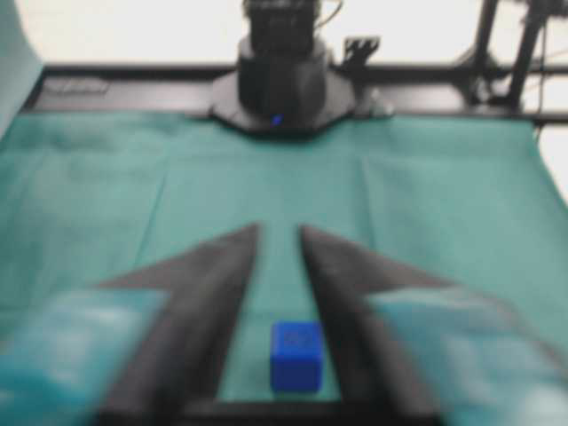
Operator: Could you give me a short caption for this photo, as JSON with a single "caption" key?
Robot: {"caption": "A gripper lines up with a blue block on a green cloth"}
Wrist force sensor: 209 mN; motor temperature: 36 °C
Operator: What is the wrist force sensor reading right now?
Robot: 209 mN
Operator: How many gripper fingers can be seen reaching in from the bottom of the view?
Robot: Two gripper fingers can be seen.
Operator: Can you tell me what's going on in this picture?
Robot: A gripper's two blurry dark fingers with teal patches are positioned around a small blue block on a green cloth-covered table, with a dark piece of equipment standing at the far edge.
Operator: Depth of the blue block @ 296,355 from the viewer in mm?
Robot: 413
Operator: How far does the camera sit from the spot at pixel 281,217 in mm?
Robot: 611
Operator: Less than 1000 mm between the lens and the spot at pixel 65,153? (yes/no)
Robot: yes
